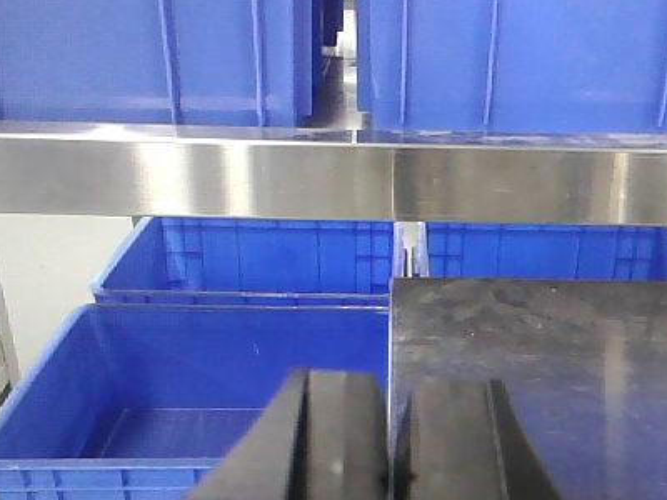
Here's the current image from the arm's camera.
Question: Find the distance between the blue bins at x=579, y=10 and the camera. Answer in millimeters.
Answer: 596mm

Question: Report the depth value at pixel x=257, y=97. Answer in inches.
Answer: 24.4in

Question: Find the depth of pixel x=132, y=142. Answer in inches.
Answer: 23.3in

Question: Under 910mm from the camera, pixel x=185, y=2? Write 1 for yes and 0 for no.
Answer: 1

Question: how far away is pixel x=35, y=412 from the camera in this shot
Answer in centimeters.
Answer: 87.3cm

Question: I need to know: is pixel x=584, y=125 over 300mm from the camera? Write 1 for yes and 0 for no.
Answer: 1

